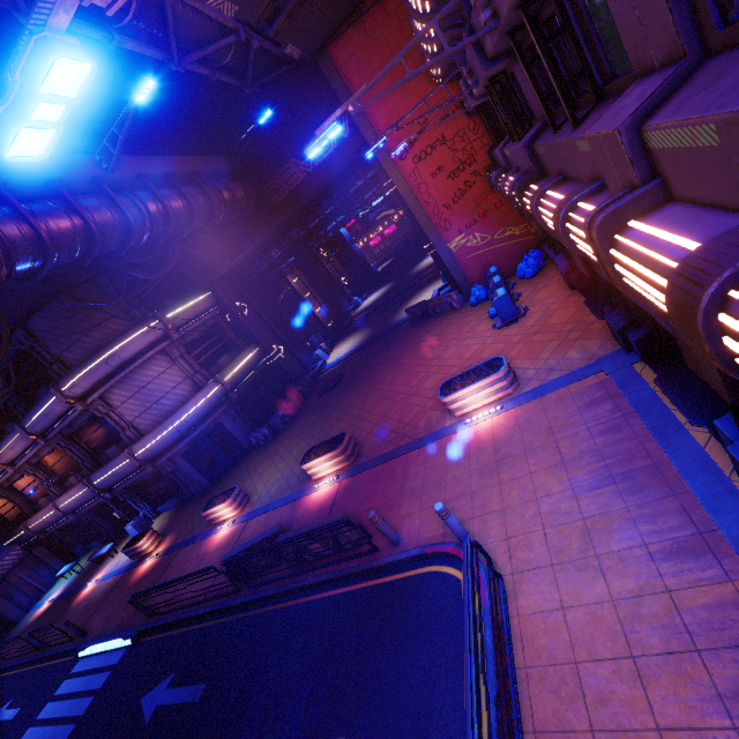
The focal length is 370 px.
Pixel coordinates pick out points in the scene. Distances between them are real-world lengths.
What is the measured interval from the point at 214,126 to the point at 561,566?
78.4ft

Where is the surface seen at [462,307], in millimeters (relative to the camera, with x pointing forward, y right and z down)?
(19094, 4803, -3192)

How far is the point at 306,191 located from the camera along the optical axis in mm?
19750

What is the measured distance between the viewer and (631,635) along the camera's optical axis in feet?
15.9

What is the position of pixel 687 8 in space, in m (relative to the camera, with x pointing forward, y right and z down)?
(2.68, 2.31, -2.62)

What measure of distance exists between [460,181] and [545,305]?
23.6 ft

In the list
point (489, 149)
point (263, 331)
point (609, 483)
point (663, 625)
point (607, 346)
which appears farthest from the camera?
point (263, 331)

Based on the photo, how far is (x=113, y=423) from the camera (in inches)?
790

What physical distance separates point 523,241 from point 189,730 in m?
20.3

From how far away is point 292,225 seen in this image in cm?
2572

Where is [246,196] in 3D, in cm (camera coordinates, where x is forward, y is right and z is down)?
(1931, -643, -902)

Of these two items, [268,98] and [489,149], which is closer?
[489,149]

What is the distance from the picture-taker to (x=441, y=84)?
938cm

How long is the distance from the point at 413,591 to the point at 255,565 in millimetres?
5942

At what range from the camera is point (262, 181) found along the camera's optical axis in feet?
66.2

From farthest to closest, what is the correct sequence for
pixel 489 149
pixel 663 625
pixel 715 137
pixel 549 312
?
pixel 489 149
pixel 549 312
pixel 663 625
pixel 715 137

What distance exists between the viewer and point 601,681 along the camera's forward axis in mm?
4676

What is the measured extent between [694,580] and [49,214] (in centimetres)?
1567

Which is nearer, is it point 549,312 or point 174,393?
point 549,312

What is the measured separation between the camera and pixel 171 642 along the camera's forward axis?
11.8 m

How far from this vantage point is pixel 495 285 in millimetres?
15398

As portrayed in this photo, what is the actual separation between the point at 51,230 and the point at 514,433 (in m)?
13.4

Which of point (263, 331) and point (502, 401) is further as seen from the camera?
point (263, 331)
